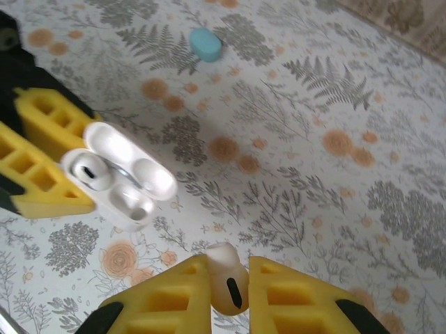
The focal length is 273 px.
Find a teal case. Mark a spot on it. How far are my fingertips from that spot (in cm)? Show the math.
Where the fingertips would meet: at (228, 270), depth ≈ 9.3 cm
Teal case: at (206, 44), depth ≈ 43.3 cm
Ahead = object depth − fingertip depth = 43.3 − 9.3 = 34.0 cm
Right of the fingertips ≈ -3.2 cm
Down from the fingertips ≈ -23.2 cm
Straight-line distance = √(ahead² + right² + down²) = √(34.0² + (-3.2)² + (-23.2)²) = 41.3 cm
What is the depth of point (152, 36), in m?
0.464
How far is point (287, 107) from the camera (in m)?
0.428
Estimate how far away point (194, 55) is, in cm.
45.4
